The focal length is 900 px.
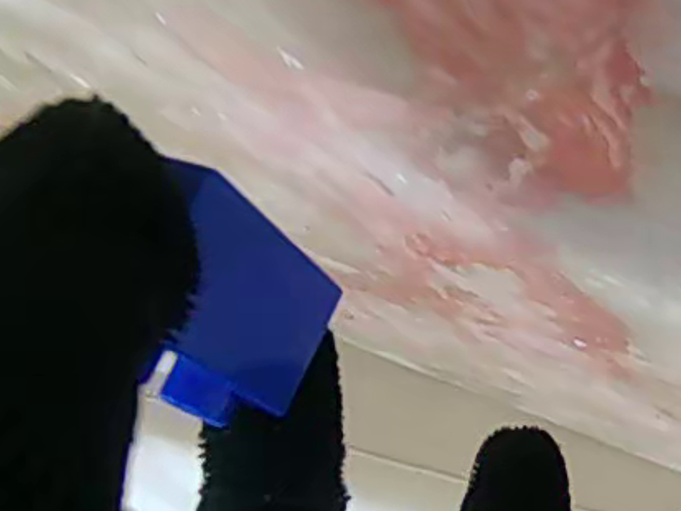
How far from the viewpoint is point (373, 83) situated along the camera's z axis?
0.699 feet

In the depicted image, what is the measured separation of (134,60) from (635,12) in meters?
0.168

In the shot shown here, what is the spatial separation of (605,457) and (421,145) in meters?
0.266

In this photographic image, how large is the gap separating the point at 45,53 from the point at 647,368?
22.2cm

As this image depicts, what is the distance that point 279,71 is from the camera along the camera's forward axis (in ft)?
0.769

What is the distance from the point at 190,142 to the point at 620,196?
16.9 cm

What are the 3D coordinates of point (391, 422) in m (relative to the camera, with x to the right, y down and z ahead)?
(0.029, 0.091, 0.483)

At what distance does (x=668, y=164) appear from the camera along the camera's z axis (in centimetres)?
17.9

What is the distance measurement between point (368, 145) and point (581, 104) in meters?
0.083

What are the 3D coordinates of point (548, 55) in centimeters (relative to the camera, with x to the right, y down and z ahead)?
(3.9, -3.6, 16.7)

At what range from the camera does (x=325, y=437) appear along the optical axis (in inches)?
5.07

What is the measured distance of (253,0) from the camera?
20.8cm

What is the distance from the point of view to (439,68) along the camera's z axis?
0.633 ft

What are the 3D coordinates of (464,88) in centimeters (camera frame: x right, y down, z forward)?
(2.7, -3.5, 19.4)

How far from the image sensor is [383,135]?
23.7 centimetres

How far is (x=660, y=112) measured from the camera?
16.4 cm

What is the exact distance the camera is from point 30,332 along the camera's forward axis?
0.069m

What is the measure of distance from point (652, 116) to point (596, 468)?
0.306 m
